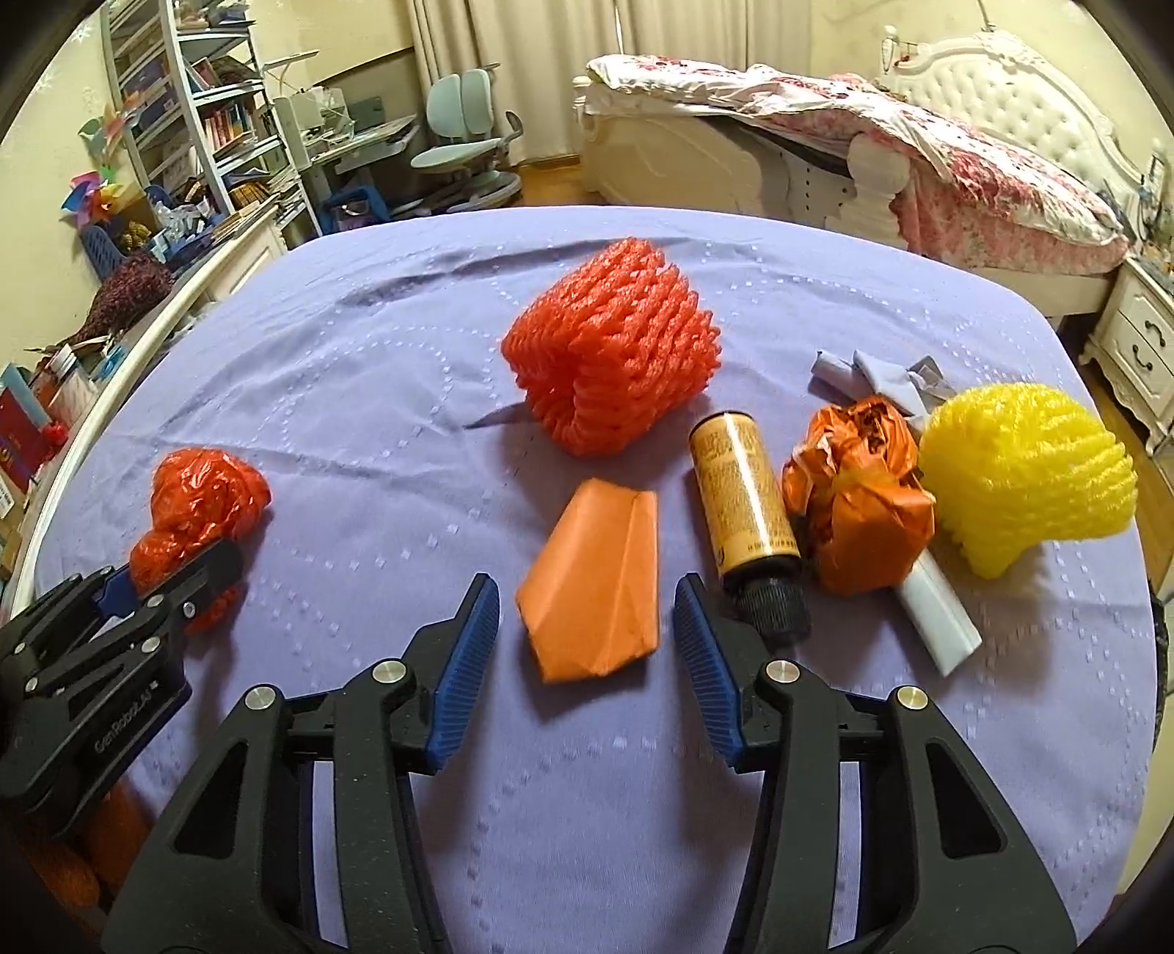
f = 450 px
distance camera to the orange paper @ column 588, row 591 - 11.2 centimeters
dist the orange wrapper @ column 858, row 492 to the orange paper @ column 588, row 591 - 7.0 centimeters
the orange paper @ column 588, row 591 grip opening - 3.5 centimeters
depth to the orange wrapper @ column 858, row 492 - 9.3 centimeters
